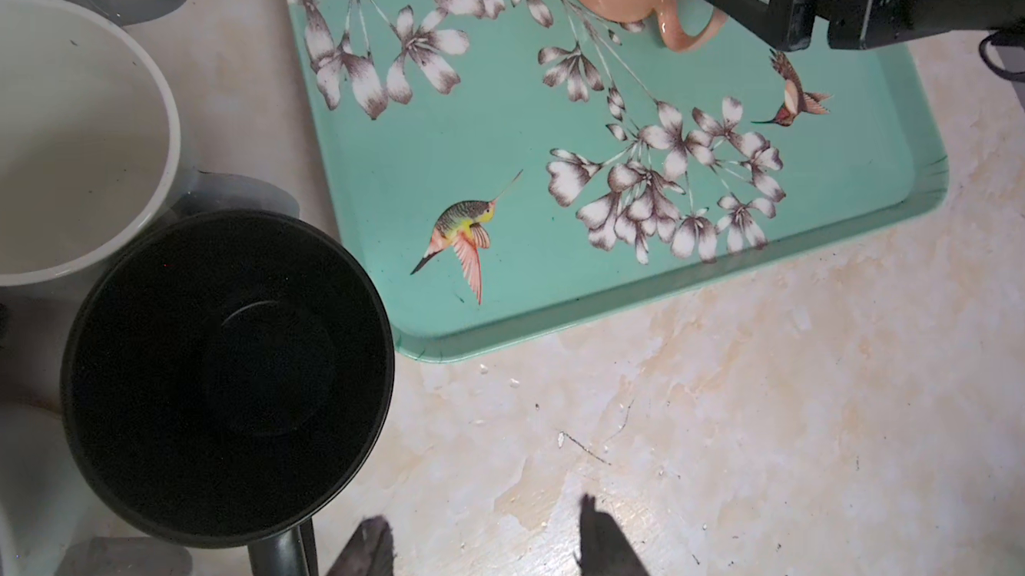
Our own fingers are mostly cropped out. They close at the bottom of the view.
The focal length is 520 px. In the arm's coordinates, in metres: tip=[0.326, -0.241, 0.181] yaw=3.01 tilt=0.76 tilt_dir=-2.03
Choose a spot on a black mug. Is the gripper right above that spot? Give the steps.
Black mug: at (227, 377)
Spot straight below the gripper: (379, 455)
Gap right in the image ≈ -0.070 m
Gap up in the image ≈ 0.035 m
Image right, in the arm's axes = (cos(yaw), sin(yaw)) = (cos(3.01), sin(3.01)) = (-0.991, 0.131)
Image up, in the arm's axes = (-sin(yaw), cos(yaw)) = (-0.131, -0.991)
Move = gap right · image right + gap up · image up = -0.070 · (-0.991, 0.131) + 0.035 · (-0.131, -0.991) = (0.065, -0.044) m
Target = tip + move = (0.326, -0.241) + (0.065, -0.044) = (0.391, -0.285) m
Distance to move = √(0.065² + (-0.044)²) = 0.078 m
Lined up (within 0.02 m)? 0.078 ≥ 0.02, so no
